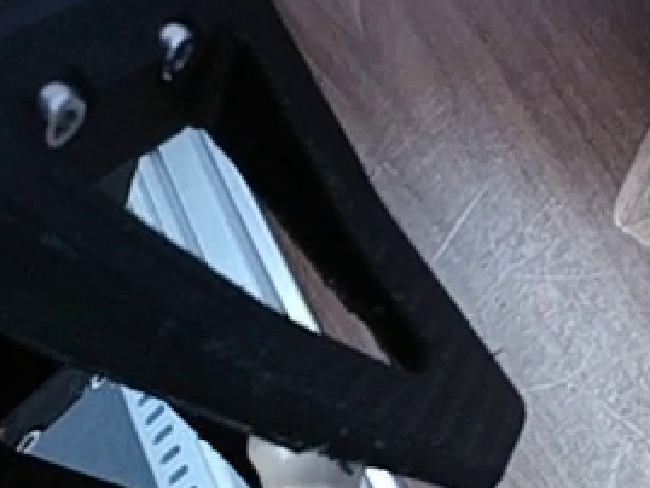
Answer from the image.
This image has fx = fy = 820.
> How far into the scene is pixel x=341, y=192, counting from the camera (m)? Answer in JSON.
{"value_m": 0.103}
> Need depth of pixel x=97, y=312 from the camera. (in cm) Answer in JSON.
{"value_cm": 7.8}
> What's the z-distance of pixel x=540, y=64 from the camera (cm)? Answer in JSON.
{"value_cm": 27.7}
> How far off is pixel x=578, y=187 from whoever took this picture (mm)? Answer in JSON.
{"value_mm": 265}
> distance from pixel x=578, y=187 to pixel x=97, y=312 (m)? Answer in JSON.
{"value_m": 0.217}
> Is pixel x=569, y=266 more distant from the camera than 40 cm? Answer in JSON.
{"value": false}
